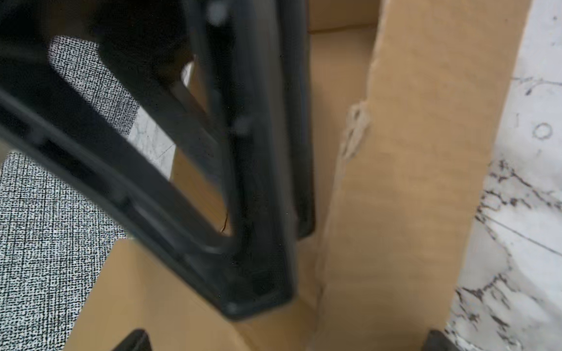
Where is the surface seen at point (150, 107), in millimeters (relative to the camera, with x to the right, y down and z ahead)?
(-37, -18, 92)

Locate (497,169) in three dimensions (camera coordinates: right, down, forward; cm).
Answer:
(8.0, -0.2, 12.2)

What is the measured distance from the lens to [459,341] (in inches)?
4.97

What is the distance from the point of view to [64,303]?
16.01 inches

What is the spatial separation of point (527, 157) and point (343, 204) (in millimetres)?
84

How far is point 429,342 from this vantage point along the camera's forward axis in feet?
0.297

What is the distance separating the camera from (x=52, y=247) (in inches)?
17.30

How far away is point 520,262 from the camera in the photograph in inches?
4.50

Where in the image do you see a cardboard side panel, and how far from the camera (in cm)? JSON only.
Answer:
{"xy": [433, 116], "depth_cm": 8.0}

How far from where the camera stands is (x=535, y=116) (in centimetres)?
11.4

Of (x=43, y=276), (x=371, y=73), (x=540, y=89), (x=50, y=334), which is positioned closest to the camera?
(x=371, y=73)

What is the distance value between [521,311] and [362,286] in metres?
0.071

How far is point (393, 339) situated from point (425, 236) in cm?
2.8

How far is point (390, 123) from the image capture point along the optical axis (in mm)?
75

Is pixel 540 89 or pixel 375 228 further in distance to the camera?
pixel 540 89

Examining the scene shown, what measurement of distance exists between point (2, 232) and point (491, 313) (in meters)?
0.527

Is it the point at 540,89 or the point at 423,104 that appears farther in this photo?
the point at 540,89

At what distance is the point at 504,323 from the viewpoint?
11.6 centimetres
